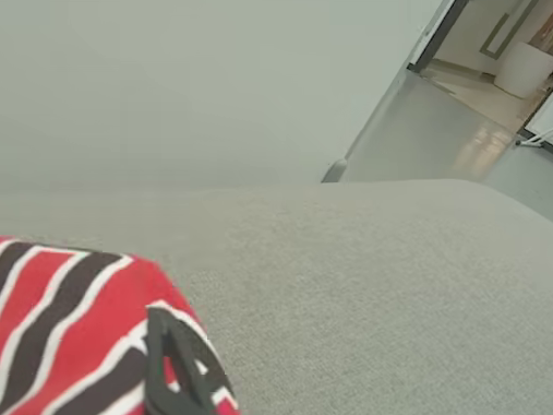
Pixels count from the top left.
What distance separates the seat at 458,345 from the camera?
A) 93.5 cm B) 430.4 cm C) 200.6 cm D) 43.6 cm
D) 43.6 cm
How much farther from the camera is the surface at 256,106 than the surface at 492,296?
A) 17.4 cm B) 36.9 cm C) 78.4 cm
B) 36.9 cm
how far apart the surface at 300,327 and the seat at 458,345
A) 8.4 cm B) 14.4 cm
B) 14.4 cm
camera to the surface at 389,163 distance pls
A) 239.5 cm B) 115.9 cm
A) 239.5 cm
